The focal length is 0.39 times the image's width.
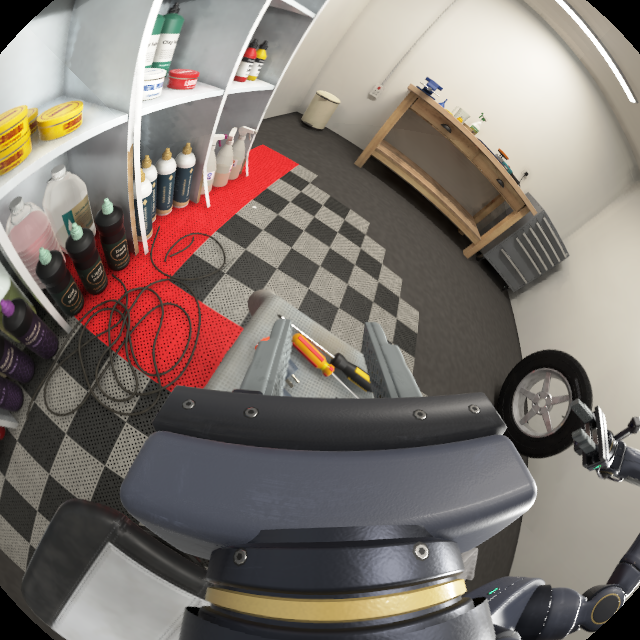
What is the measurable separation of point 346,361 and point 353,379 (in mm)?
39

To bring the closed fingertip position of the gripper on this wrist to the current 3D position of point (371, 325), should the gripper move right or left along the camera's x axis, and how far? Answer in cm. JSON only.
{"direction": "right", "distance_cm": 2.7}

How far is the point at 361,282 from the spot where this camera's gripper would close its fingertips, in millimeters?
1049

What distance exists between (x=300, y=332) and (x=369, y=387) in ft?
0.577

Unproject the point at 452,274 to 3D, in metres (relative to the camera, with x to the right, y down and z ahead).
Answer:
(1.065, -0.366, 1.803)

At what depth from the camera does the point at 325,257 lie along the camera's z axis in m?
1.135

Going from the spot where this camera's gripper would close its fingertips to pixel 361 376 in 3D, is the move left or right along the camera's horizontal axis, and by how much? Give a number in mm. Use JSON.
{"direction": "right", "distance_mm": 77}

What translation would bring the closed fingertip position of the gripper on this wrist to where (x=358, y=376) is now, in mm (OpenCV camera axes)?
(70, 101, 314)

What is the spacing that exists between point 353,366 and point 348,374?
0.73 inches

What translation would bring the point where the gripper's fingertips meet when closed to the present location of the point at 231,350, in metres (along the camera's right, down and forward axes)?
(-0.160, 0.044, 0.257)

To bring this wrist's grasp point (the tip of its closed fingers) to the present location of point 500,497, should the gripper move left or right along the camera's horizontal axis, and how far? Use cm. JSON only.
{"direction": "right", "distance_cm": 3.8}

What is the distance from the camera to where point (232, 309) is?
0.812 meters

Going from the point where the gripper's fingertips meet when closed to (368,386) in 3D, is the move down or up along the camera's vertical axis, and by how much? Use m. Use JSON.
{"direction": "down", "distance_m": 0.123}

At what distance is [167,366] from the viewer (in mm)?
630

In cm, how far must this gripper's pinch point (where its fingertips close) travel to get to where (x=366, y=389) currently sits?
35.9

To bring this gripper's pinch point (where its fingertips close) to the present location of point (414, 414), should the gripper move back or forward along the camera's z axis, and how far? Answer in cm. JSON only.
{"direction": "back", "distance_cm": 9.5}

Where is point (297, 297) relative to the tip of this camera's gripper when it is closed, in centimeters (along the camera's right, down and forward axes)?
(-9.3, -9.7, 81.1)

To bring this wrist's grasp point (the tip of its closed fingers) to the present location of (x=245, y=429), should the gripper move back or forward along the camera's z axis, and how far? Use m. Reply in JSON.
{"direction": "back", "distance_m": 0.102}

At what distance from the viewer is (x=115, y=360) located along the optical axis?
0.552 metres

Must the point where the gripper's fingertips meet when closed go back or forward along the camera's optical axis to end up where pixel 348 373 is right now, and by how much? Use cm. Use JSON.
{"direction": "forward", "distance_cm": 31.6}
